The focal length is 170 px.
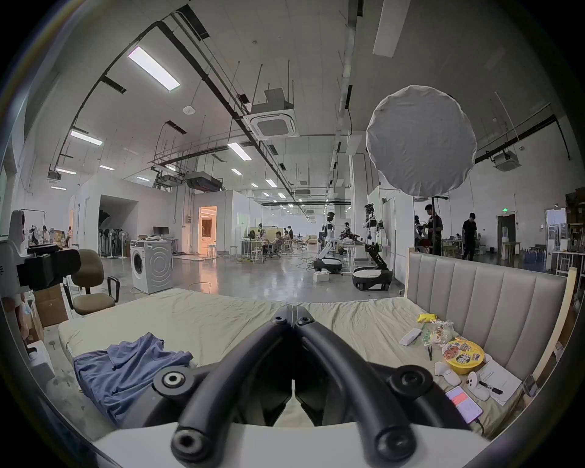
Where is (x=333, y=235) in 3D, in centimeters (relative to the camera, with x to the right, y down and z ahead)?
(101.9, 3.8, 421.2)

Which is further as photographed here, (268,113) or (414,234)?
(268,113)

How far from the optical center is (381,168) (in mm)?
1156

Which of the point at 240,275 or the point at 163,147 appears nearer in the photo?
the point at 240,275

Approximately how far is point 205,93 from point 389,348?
646.6cm

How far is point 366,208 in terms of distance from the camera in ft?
9.637

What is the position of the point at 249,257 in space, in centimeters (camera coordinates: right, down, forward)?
(-168.4, 92.4, 655.3)

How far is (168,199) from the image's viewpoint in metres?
6.827

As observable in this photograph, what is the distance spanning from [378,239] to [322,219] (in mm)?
4951

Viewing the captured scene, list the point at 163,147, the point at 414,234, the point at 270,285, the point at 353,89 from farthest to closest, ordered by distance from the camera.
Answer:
1. the point at 163,147
2. the point at 353,89
3. the point at 270,285
4. the point at 414,234

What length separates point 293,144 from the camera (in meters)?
7.145

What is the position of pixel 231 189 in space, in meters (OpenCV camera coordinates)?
(-2.832, -2.032, 7.477)

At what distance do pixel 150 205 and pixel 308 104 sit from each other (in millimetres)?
7494

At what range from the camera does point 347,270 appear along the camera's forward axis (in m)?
4.355

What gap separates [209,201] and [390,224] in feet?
24.528

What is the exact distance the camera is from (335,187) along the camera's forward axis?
788.2cm

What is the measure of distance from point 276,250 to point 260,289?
13.158 feet

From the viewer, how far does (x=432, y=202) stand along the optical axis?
1.234 metres

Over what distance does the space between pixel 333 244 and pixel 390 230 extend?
1470 mm

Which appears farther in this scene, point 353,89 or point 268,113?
point 353,89

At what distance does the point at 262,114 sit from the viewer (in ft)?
9.270

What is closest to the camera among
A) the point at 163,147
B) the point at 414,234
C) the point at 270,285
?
the point at 414,234

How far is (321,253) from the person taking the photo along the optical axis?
428.5 cm
